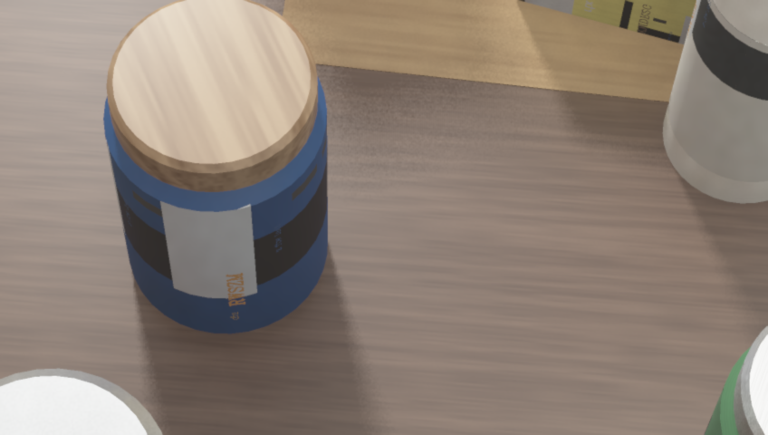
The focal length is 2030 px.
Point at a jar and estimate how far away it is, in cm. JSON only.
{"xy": [219, 162], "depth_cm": 57.9}
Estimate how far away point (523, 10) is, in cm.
73.8
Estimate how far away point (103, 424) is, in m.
0.526
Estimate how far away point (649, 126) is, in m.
0.716
